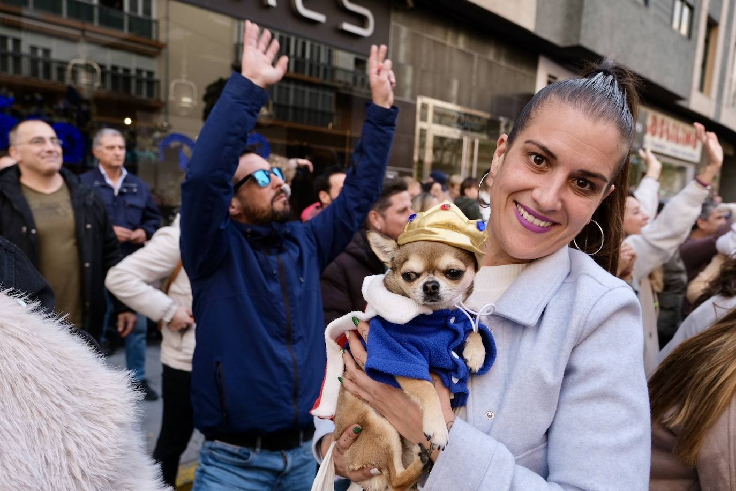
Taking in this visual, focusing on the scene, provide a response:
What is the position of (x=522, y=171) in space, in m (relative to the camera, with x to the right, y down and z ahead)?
(0.46, -0.22, 1.45)

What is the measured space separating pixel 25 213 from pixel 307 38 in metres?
5.79

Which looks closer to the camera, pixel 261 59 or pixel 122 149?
pixel 261 59

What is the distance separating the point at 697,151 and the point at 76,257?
25.4m

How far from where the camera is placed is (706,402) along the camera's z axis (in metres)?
1.58

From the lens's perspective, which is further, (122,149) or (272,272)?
(122,149)

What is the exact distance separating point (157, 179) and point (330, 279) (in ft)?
14.6

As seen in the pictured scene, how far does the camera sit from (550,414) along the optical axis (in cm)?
126

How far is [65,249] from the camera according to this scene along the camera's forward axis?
12.4 feet

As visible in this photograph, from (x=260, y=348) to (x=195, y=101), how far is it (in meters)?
5.92

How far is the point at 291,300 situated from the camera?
256 centimetres

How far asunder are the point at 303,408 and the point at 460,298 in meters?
1.39

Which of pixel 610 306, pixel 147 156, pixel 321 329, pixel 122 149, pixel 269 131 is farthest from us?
pixel 269 131

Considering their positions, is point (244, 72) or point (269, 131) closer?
point (244, 72)

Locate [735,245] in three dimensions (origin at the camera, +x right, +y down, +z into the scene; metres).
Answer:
(3.15, 0.00, 4.16)

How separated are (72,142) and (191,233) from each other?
4.96m

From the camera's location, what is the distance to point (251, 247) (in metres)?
2.62

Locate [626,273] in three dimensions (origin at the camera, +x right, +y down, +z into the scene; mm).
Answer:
(1973, 214, 3703)

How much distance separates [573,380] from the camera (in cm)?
127

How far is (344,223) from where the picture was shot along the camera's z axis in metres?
3.03

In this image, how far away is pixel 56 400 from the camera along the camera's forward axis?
1000 millimetres

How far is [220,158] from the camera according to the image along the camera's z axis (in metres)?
2.21

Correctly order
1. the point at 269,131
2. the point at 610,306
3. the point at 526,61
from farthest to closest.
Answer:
1. the point at 526,61
2. the point at 269,131
3. the point at 610,306
